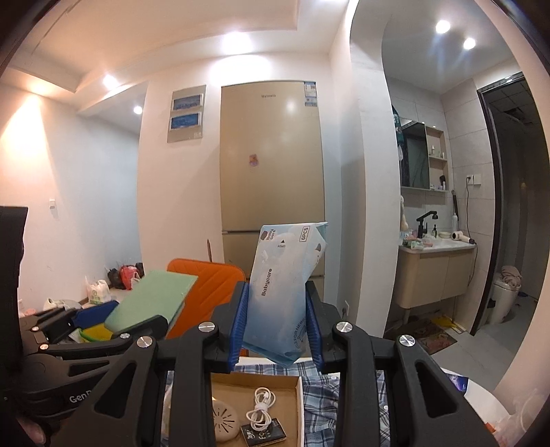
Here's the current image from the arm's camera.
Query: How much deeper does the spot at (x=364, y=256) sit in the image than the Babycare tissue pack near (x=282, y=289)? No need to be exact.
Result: 1013 millimetres
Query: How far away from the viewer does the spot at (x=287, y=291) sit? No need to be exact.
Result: 104 millimetres
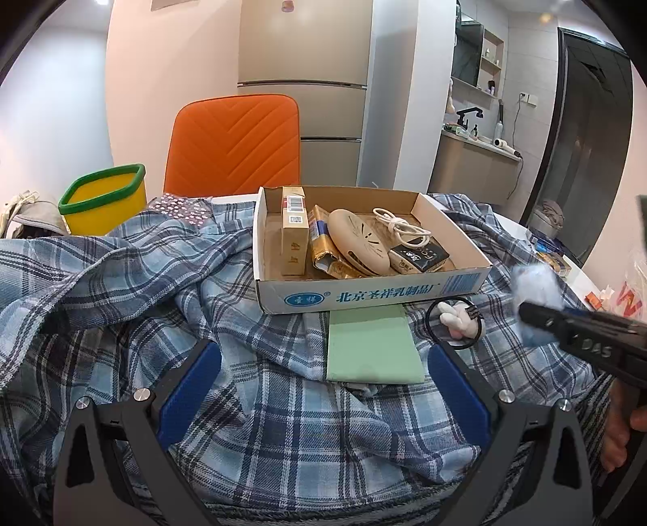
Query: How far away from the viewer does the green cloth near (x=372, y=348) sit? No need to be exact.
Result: 173 millimetres
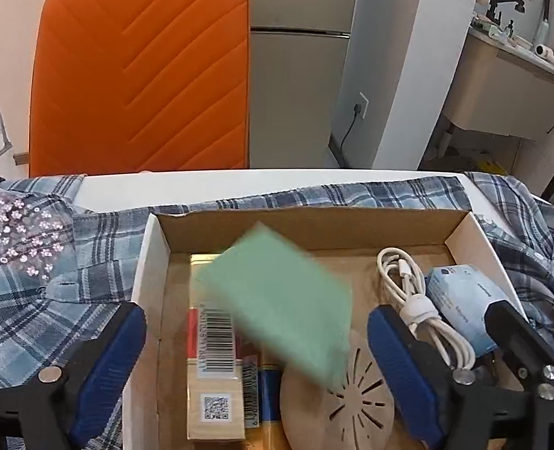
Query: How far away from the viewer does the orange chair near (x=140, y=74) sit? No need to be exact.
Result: 400 millimetres
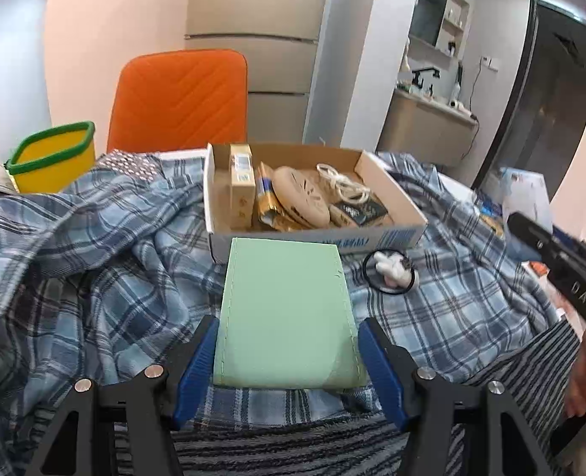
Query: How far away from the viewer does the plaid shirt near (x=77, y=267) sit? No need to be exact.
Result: 136 millimetres
